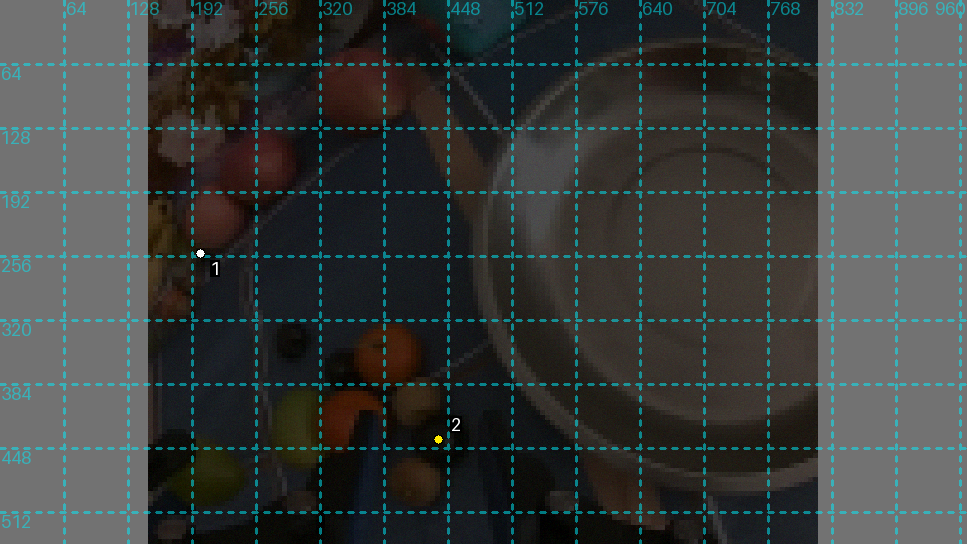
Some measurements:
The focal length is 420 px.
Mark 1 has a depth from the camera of 379 millimeters.
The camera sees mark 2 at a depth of 181 millimeters.
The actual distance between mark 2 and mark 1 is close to 357 millimeters.
